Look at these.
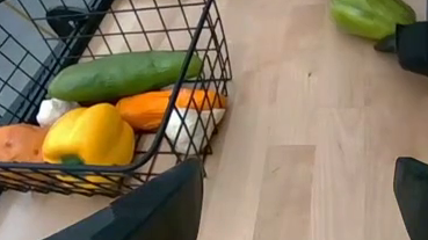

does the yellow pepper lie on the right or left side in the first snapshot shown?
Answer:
left
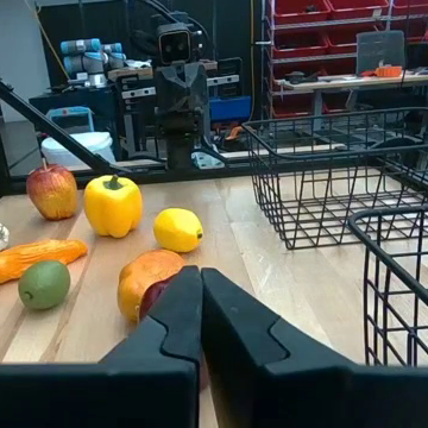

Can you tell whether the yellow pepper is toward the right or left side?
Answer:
left
